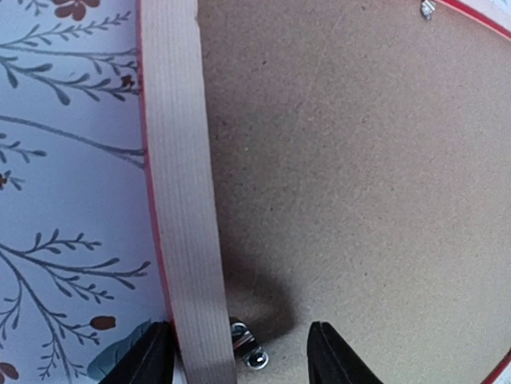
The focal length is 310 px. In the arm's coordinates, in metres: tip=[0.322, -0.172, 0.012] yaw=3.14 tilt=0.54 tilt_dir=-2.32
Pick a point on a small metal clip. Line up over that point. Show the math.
Small metal clip: pixel (246, 348)
Spot straight below the gripper: (233, 327)
Gap right in the image ≈ 0.005 m
Gap up in the image ≈ -0.010 m
Image right, in the arm's axes = (cos(yaw), sin(yaw)) = (cos(3.14), sin(3.14)) = (-1.000, 0.002)
Image up, in the arm's axes = (-sin(yaw), cos(yaw)) = (-0.002, -1.000)
Move = gap right · image right + gap up · image up = 0.005 · (-1.000, 0.002) + (-0.010) · (-0.002, -1.000) = (-0.005, 0.010) m
New position = tip + move = (0.322, -0.172) + (-0.005, 0.010) = (0.317, -0.162) m
Length of the move = √((-0.005)² + 0.010²) = 0.011 m
Lined up already (within 0.02 m)? 0.011 < 0.02, so yes
